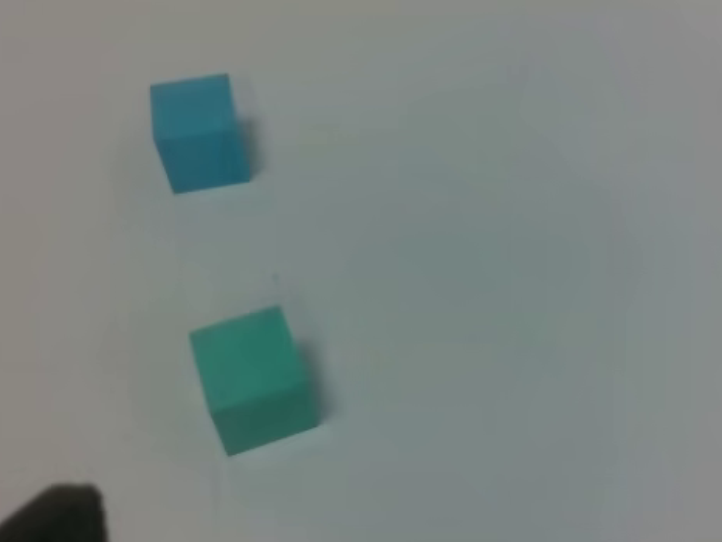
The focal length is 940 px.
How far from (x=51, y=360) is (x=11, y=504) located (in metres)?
0.066

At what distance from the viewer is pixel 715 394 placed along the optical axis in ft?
1.252

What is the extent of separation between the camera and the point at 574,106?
49.6 cm

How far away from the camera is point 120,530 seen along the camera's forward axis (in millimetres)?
357

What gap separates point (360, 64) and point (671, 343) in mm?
233

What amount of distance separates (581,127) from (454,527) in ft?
0.756

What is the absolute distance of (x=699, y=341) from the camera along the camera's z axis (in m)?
0.398

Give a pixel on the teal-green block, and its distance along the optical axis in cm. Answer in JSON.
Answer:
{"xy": [253, 381], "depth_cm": 34.9}

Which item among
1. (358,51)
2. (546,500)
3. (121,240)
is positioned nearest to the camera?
(546,500)

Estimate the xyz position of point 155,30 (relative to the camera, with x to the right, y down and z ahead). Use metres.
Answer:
(-0.117, -0.137, 0.550)

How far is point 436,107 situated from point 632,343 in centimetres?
17.2

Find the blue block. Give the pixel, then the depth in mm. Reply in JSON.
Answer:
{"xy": [195, 132], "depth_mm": 437}

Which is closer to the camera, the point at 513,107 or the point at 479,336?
the point at 479,336

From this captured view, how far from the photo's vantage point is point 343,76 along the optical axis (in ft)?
1.699

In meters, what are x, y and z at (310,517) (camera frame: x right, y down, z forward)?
(-0.019, 0.093, 0.356)

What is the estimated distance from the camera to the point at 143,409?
39.0cm

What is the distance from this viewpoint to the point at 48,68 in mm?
531

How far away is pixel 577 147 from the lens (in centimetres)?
47.6
